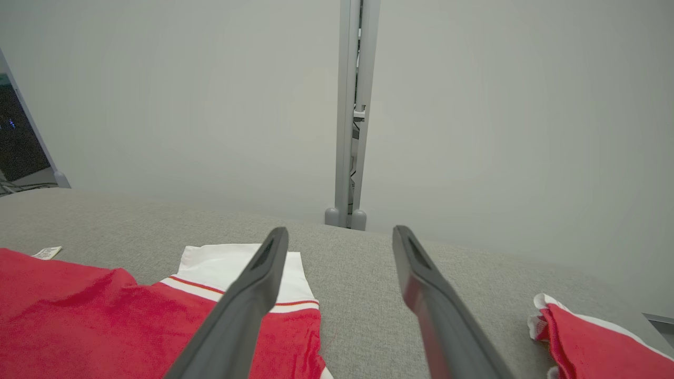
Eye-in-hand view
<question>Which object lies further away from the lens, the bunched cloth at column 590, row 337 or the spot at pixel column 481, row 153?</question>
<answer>The spot at pixel column 481, row 153</answer>
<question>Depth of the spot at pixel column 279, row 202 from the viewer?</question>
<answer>Approximately 72.3 centimeters</answer>
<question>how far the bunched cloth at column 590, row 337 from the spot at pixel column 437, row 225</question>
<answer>Approximately 45.5 centimeters</answer>
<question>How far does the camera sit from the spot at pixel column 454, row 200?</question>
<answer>Approximately 61.5 centimeters</answer>
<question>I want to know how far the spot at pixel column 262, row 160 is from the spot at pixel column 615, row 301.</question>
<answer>Approximately 68.3 centimeters</answer>
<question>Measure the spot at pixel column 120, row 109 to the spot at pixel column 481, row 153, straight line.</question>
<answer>Approximately 90.2 centimeters</answer>
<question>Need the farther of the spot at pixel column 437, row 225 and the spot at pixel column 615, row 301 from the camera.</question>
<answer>The spot at pixel column 437, row 225</answer>
